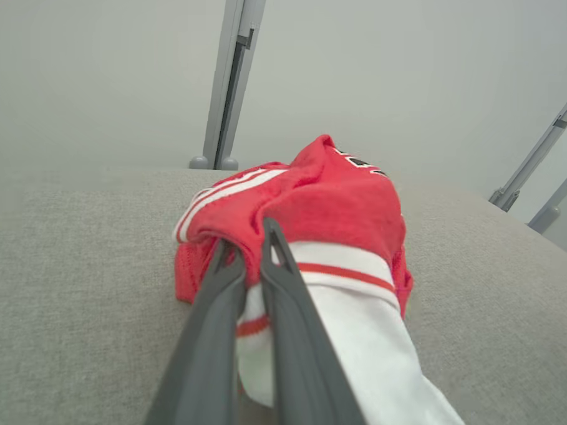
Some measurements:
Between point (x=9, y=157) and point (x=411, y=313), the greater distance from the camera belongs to point (x=9, y=157).
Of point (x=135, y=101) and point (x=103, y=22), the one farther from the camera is point (x=135, y=101).
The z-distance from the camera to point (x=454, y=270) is 31.8 cm.
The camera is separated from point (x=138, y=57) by 49.6 cm.
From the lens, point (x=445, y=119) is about 83.3 cm away.
